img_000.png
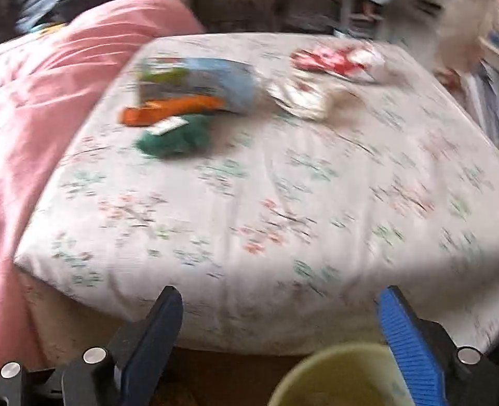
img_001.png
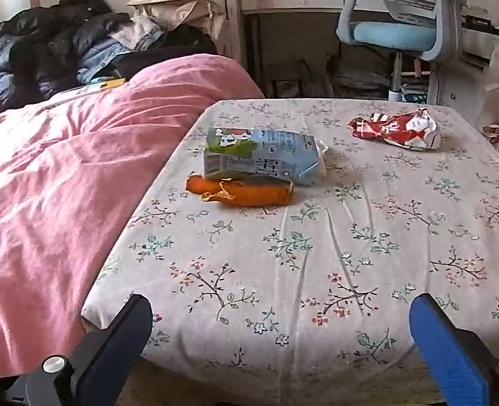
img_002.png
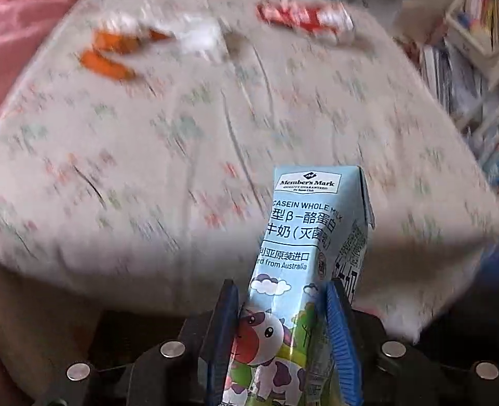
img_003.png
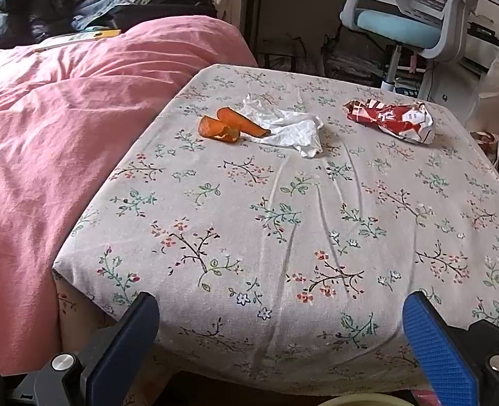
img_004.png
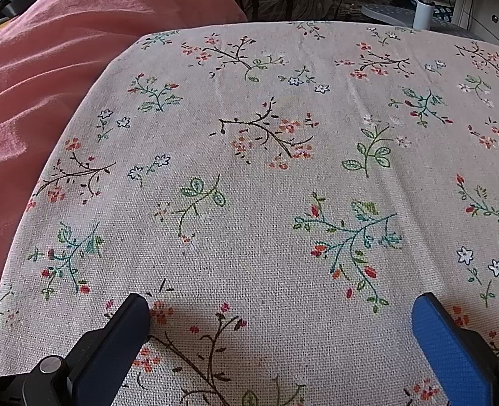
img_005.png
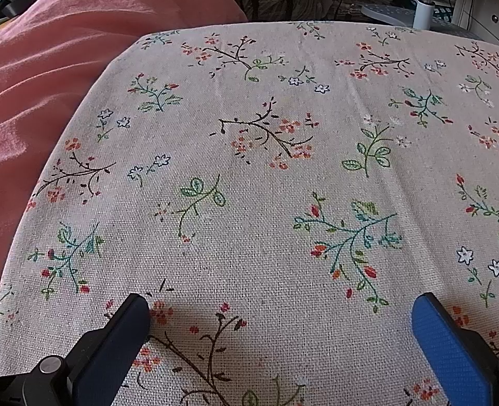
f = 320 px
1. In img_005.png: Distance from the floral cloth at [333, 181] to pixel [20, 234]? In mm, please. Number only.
155
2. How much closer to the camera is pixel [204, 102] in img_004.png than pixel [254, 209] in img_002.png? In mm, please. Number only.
30
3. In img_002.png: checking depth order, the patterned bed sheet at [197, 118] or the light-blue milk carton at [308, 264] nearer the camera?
light-blue milk carton
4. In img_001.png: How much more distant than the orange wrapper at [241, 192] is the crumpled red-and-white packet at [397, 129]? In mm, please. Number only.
76
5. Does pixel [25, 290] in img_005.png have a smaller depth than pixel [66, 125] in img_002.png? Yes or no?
yes
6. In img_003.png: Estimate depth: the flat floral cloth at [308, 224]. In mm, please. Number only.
274
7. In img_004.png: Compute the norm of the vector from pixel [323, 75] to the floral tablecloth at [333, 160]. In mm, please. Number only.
72
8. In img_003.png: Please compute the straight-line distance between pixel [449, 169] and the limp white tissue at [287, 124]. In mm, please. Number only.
225
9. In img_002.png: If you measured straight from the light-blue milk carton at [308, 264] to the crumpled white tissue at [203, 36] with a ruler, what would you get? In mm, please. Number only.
291
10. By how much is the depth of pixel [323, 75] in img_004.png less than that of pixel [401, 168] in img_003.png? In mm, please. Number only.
170
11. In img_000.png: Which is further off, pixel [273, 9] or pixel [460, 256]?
pixel [273, 9]
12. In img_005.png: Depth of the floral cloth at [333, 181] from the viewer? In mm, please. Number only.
139
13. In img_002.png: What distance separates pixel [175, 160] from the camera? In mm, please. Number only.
221
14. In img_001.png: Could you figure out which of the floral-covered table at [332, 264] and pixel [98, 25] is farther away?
pixel [98, 25]
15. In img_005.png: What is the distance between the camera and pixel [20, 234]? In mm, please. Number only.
130
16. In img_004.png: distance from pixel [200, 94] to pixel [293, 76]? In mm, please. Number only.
58
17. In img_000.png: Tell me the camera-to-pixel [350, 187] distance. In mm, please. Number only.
257
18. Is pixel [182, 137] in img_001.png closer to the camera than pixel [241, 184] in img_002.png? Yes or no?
no
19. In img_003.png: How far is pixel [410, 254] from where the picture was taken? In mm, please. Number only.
249
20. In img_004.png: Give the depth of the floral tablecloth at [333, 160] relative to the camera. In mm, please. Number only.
146
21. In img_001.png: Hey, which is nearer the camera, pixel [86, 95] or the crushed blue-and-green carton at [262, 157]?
crushed blue-and-green carton at [262, 157]
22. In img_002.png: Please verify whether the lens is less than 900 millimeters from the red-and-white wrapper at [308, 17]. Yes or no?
yes
